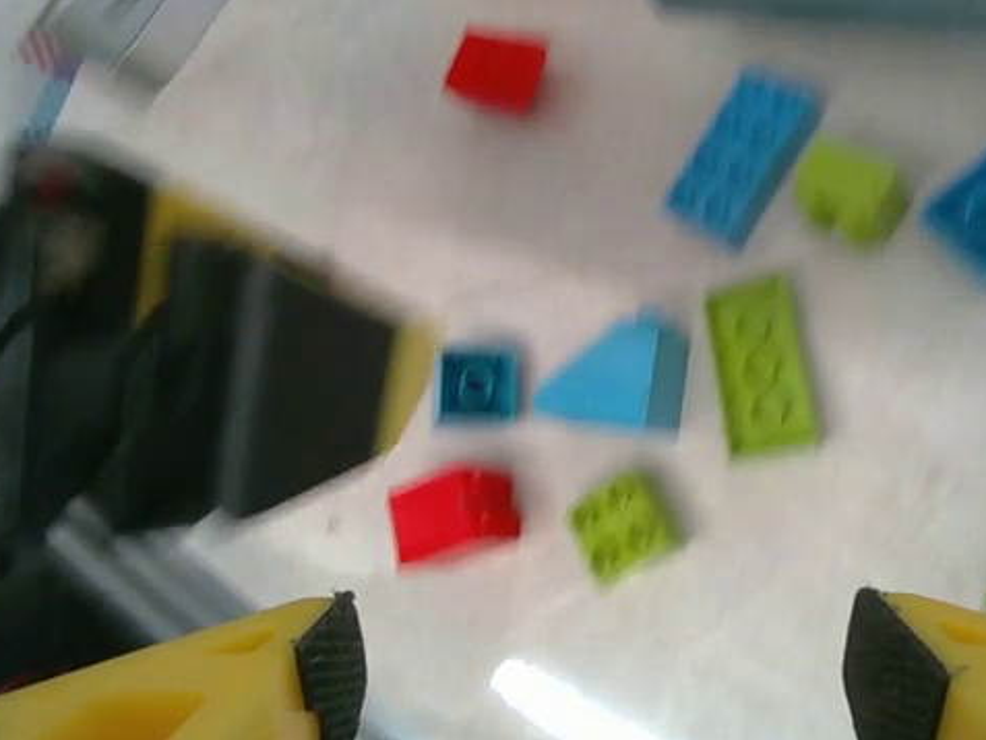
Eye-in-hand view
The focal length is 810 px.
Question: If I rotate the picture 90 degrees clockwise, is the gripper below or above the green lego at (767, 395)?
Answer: above

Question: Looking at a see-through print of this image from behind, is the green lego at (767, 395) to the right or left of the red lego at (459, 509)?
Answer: left

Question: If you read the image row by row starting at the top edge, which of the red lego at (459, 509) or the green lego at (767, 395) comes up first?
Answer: the green lego

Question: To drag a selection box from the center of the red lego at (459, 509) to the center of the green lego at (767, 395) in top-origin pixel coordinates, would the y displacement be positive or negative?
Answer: negative

